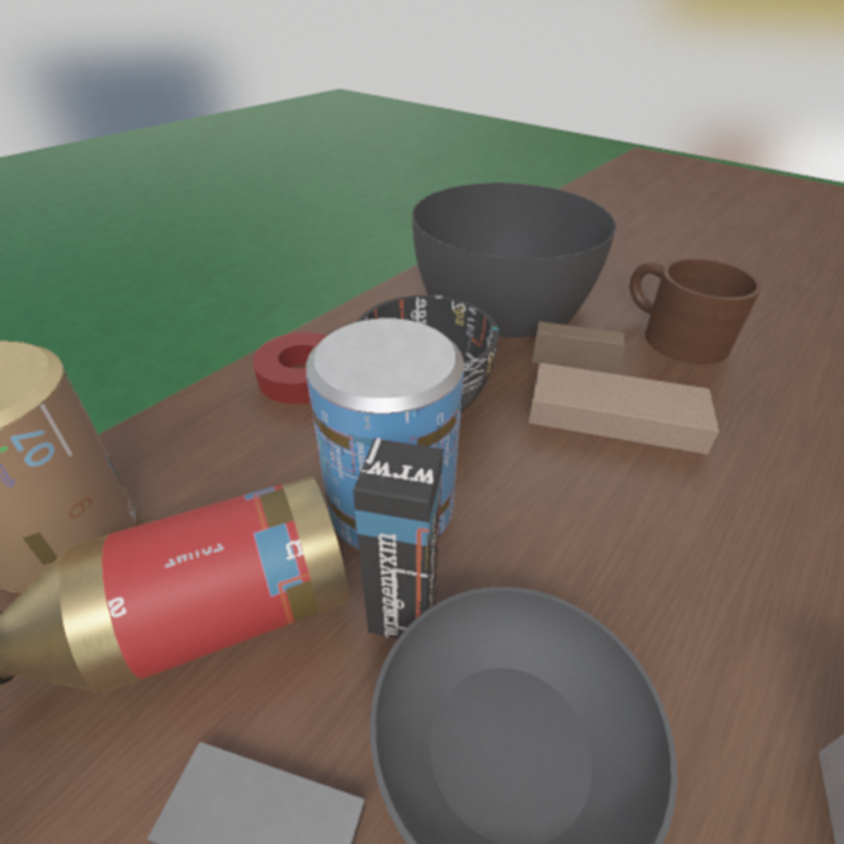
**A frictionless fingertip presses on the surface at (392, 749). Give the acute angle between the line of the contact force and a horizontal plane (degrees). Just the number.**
38

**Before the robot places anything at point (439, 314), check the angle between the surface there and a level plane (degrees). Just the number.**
86

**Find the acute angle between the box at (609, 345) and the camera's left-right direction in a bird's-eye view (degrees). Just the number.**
14

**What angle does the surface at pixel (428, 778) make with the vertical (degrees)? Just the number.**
59

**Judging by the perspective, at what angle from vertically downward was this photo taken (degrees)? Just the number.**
49

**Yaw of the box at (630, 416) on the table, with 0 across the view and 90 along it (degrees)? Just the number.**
15

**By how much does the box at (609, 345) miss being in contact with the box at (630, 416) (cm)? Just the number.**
3

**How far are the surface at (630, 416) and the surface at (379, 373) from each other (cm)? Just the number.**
20

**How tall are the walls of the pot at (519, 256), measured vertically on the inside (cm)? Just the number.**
8

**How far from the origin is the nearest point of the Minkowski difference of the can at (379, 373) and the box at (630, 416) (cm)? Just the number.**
9

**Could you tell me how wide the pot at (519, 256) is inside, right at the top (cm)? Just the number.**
17

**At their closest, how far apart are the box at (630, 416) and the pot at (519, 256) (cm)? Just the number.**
6

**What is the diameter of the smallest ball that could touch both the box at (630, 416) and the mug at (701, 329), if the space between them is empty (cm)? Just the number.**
6

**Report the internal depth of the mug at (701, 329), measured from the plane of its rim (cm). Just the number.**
6

